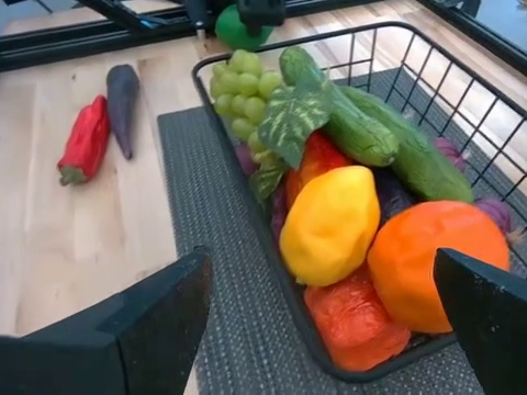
If the lemon located at (329,224) were shoved sideways into the orange located at (414,263), which side of the lemon located at (329,224) would take the hit, left or right, as the camera sees it?
right
Counting items across the picture from one side, which side, right or left, should you count from for the orange located at (414,263) to be counted after the lemon located at (329,224)?
left
